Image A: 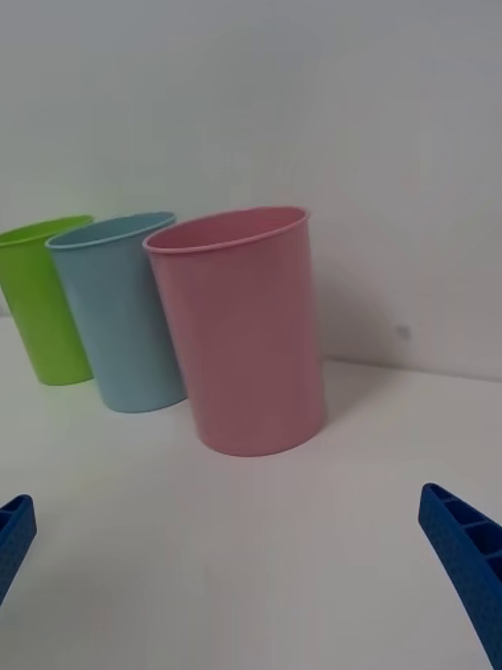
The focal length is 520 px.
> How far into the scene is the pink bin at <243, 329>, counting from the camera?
Around 47.3 centimeters.
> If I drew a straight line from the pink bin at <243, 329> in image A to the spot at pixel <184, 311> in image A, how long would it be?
Around 5.8 centimeters.
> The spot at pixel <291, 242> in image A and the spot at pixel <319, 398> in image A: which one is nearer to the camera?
The spot at pixel <291, 242> in image A.
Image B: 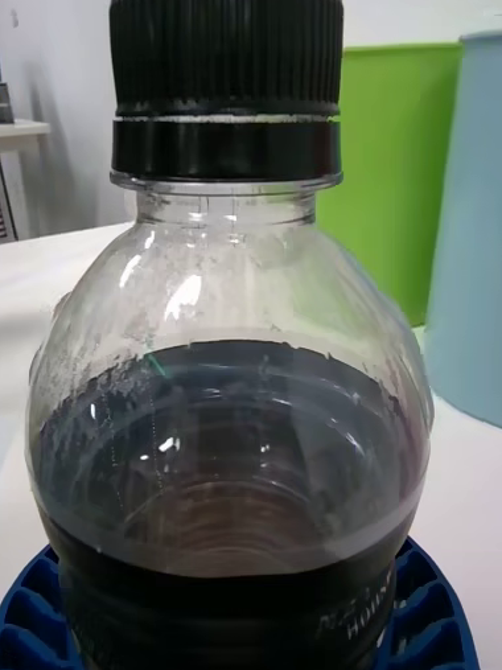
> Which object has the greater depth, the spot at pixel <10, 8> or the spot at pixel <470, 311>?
The spot at pixel <10, 8>.
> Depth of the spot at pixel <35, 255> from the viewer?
Around 69.3 centimeters.
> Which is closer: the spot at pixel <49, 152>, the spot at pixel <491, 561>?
The spot at pixel <491, 561>.
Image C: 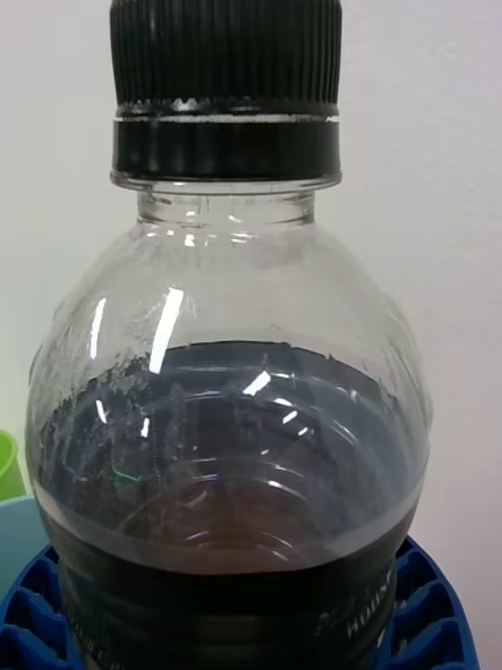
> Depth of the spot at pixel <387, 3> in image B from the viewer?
Around 57.5 centimeters.
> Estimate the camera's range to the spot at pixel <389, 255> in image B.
Around 43.6 centimeters.
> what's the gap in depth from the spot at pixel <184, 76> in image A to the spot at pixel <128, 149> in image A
Around 9.9 centimeters.
